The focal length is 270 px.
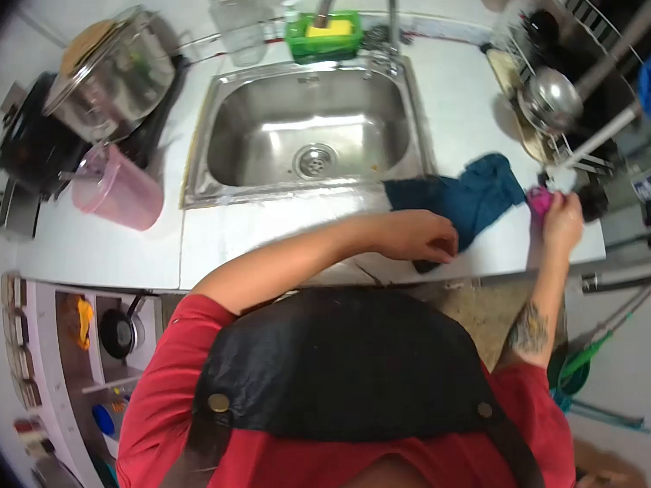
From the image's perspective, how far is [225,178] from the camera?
579 millimetres

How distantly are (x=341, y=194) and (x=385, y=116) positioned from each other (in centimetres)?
28.8

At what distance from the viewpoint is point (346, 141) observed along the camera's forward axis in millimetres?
643

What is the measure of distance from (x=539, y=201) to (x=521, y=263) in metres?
0.11

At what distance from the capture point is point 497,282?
1.13 m

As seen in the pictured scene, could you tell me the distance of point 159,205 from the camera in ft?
1.50

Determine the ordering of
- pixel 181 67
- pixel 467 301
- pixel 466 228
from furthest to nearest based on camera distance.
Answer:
pixel 467 301 > pixel 181 67 > pixel 466 228

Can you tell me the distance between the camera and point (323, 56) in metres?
0.48

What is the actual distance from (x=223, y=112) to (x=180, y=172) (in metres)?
0.17

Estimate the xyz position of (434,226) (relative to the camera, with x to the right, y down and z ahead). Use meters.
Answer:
(0.125, -0.021, 0.292)

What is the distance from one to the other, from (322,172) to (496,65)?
538mm

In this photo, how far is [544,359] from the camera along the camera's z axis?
0.851 feet

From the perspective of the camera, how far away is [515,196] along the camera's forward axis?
38.5 cm

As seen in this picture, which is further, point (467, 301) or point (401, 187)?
point (467, 301)

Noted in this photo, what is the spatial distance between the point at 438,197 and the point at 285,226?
248 mm

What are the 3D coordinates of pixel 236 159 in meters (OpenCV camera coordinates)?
(-0.222, -0.207, 0.615)

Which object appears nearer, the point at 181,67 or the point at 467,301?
the point at 181,67

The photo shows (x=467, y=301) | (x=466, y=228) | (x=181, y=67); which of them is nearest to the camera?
(x=466, y=228)

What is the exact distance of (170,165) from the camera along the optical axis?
475mm

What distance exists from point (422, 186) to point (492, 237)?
0.478ft

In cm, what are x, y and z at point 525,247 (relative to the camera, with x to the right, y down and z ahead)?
(34.1, 0.7, 36.8)

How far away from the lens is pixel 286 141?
70.8 cm
